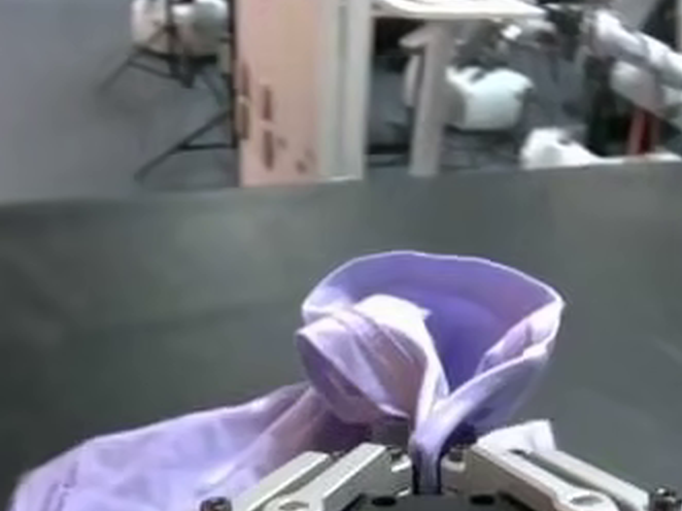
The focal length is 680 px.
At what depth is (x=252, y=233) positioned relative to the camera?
0.57m

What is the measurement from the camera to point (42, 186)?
2425 mm

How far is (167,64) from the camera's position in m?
3.50

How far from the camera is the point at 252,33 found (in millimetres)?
1731

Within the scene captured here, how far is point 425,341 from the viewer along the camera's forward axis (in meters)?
0.25

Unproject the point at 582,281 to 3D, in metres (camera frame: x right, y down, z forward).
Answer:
(0.199, 0.021, 0.542)

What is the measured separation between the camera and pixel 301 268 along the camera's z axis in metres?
0.53

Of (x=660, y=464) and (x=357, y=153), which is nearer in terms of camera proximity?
(x=660, y=464)

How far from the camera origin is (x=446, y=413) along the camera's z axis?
0.23 metres

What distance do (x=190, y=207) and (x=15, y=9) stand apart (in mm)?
4450

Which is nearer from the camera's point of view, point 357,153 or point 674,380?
point 674,380

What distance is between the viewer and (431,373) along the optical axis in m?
0.24

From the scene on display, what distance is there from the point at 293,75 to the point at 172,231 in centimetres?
98.2

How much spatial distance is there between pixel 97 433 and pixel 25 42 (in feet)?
13.02

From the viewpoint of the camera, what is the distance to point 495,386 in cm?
23.5

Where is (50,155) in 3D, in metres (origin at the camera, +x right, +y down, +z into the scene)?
(-1.085, -0.373, 2.634)

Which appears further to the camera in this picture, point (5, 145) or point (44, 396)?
point (5, 145)

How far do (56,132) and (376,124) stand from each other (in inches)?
51.33

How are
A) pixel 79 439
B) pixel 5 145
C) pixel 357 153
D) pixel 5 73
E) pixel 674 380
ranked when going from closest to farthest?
pixel 79 439, pixel 674 380, pixel 357 153, pixel 5 145, pixel 5 73

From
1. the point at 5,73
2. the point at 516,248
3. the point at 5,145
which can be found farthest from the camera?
the point at 5,73

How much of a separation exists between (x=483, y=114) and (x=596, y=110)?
0.75 metres

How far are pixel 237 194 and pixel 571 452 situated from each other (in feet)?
1.22

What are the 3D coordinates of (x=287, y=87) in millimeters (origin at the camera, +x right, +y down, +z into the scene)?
(-115, -370, 1519)
